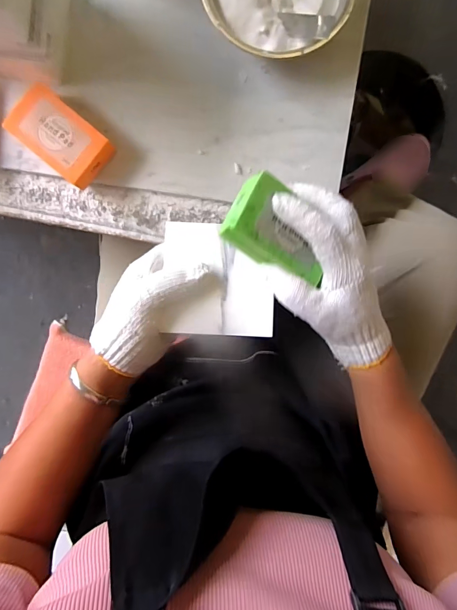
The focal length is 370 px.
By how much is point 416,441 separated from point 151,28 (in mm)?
507

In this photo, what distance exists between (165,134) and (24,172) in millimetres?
164

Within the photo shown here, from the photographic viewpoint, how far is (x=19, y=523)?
0.309 meters

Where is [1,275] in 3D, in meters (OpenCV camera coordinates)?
(-0.789, -0.104, 1.270)

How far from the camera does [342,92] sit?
15.69 inches

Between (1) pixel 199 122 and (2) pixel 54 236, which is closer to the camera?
(1) pixel 199 122

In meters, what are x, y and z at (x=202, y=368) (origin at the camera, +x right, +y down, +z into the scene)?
(-0.033, 0.081, 0.467)

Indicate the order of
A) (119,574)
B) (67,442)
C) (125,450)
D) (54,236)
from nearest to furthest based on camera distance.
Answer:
1. (119,574)
2. (67,442)
3. (125,450)
4. (54,236)

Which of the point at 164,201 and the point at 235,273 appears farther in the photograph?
the point at 164,201

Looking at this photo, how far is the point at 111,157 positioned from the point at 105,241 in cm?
15.8

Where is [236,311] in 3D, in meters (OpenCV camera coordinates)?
(0.007, 0.006, 0.327)

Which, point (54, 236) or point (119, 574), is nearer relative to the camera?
point (119, 574)

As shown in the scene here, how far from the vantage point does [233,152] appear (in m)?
0.402

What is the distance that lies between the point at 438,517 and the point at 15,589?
34.4cm

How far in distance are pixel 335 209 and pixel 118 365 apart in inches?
8.97

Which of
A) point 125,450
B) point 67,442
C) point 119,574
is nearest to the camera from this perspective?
point 119,574

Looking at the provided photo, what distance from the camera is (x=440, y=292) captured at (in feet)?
1.337

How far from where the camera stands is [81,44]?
0.406 meters

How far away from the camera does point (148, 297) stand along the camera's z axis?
30.5 centimetres

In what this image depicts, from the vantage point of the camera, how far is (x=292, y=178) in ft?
1.329

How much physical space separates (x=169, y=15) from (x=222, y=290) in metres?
0.314

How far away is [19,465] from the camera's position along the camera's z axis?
1.042ft

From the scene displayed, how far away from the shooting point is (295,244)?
30.4cm
